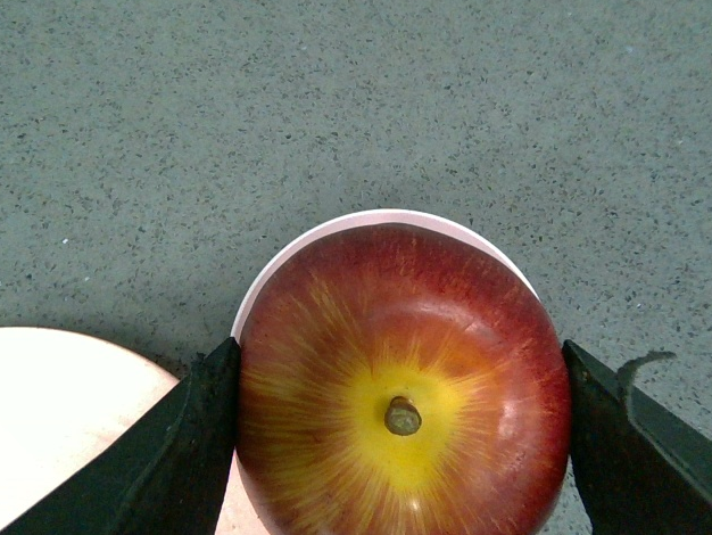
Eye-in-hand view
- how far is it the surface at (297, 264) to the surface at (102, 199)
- Roughly 17.8 cm in a straight line.
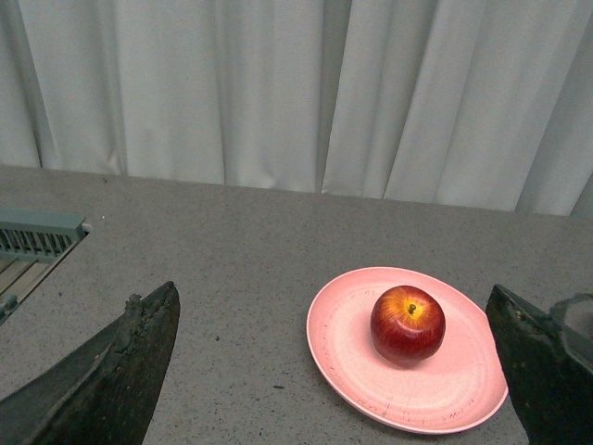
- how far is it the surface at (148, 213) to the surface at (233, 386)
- Roughly 38.8 cm in a straight line.
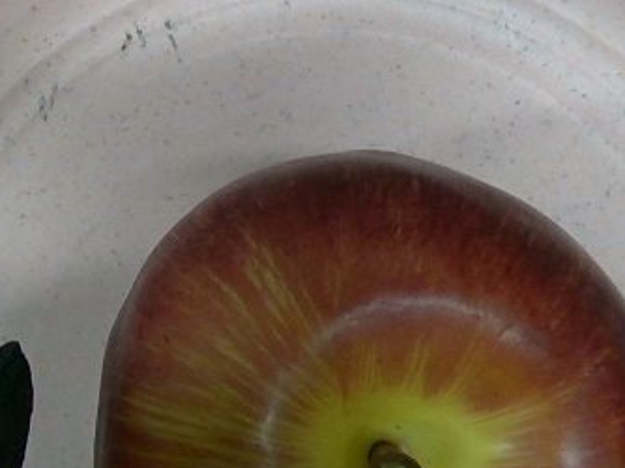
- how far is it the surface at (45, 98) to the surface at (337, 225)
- Roughly 9.2 cm in a straight line.
